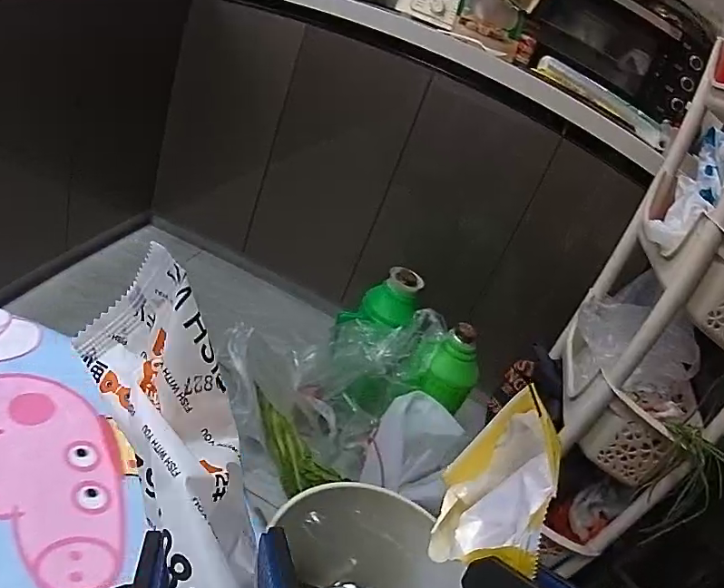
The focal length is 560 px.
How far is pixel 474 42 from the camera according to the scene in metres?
1.170

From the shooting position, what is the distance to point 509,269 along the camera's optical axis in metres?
1.294

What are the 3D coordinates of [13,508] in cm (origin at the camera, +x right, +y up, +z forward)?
(-18.0, -10.8, 23.3)

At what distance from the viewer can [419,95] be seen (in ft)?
3.935

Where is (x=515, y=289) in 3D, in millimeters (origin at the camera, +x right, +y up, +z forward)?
(370, 24, 1308)

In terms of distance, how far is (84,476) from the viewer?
0.267m

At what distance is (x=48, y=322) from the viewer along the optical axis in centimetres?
111.4

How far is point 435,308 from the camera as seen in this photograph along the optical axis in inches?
55.12

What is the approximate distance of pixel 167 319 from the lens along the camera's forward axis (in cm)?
12.1

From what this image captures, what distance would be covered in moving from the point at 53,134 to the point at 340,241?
0.733 meters

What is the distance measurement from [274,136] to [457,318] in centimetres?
63.1

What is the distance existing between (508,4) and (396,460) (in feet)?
3.421

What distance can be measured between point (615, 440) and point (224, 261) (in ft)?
3.759

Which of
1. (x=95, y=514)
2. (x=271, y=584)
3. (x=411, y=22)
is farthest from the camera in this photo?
(x=411, y=22)

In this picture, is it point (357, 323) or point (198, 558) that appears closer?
point (198, 558)

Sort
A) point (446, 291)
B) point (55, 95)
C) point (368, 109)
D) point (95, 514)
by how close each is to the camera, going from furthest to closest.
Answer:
point (446, 291)
point (368, 109)
point (55, 95)
point (95, 514)

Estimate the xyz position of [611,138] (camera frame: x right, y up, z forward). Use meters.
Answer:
(0.541, 0.348, 1.076)

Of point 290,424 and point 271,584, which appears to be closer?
point 271,584

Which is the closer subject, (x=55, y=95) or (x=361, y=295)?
(x=55, y=95)

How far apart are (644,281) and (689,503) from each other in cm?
41.6

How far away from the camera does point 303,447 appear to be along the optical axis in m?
1.044

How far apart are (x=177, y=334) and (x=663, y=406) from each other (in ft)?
2.987

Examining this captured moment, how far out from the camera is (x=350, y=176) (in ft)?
4.379
